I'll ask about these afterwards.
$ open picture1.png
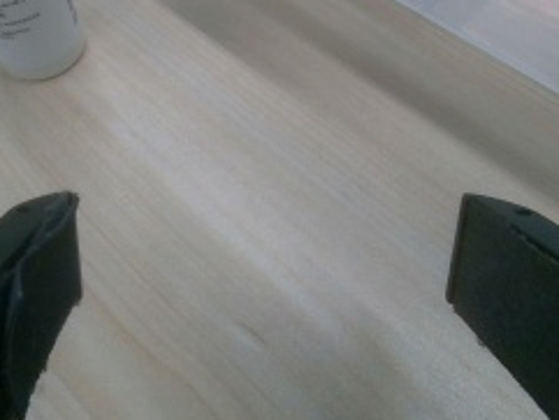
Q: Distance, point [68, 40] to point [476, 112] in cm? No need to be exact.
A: They're about 13 centimetres apart.
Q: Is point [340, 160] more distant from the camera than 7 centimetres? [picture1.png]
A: yes
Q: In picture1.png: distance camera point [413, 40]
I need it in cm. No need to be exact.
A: Its depth is about 18 centimetres.
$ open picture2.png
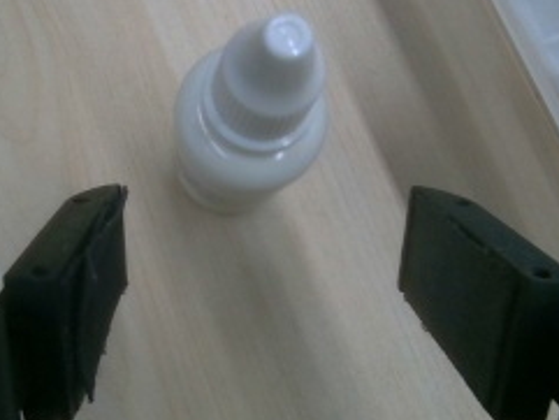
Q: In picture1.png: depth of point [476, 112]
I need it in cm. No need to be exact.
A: 17 centimetres, roughly.
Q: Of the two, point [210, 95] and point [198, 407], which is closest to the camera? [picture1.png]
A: Point [198, 407], it seems.
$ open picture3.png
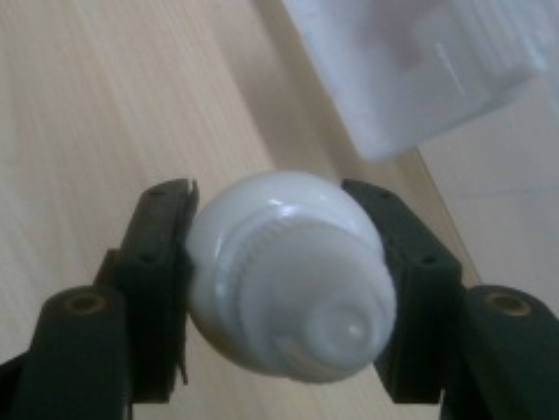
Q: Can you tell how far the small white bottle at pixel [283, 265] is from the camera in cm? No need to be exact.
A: Approximately 7 centimetres.
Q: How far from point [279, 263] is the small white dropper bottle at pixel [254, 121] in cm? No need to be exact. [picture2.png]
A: Around 7 centimetres, point to point.
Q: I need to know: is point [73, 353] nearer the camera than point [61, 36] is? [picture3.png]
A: yes
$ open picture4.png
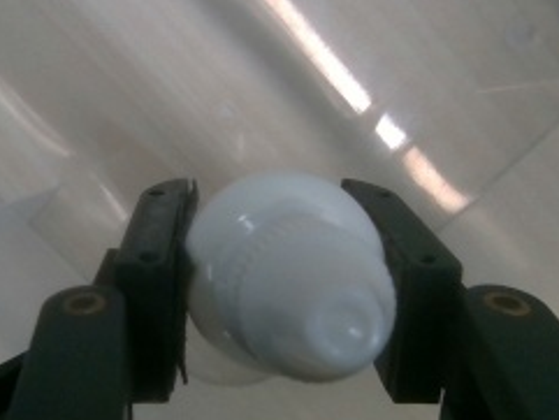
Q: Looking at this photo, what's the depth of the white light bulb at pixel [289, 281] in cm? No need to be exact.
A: Its depth is about 7 centimetres.
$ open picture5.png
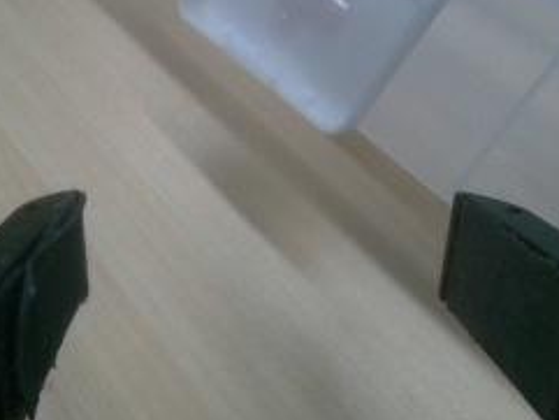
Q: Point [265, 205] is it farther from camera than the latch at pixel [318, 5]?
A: yes
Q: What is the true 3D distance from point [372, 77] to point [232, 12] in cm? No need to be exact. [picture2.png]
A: approx 5 centimetres
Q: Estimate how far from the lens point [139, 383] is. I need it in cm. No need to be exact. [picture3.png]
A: Depth: 8 centimetres.
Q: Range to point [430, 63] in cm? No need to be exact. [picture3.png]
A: 14 centimetres from the camera.
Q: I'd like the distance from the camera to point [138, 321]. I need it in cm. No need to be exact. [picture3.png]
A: Roughly 7 centimetres from the viewpoint.
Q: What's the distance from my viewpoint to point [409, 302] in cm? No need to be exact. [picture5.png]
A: Maybe 17 centimetres.
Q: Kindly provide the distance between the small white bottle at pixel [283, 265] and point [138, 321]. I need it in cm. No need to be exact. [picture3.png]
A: I get 2 centimetres.
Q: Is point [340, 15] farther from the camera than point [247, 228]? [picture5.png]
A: no
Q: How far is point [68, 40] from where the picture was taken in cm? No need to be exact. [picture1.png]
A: Depth: 15 centimetres.
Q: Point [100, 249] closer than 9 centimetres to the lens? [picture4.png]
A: no
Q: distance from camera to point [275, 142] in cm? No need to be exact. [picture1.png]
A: That's 16 centimetres.
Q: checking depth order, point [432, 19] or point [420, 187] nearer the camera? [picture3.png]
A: Point [432, 19] is nearer the lens.
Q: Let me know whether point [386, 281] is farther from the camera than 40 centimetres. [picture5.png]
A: no
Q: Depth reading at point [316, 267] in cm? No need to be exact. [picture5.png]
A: Point [316, 267] sits about 18 centimetres away.
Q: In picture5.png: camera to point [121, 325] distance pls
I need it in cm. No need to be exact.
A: I'd estimate 16 centimetres.
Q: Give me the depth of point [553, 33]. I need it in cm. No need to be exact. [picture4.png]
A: 16 centimetres, roughly.
